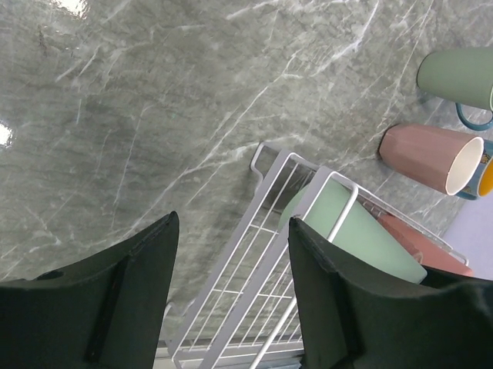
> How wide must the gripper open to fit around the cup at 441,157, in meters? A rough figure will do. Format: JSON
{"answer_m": 0.08}
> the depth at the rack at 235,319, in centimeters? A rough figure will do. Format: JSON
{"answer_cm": 27}
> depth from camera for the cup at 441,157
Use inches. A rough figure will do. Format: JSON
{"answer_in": 15}
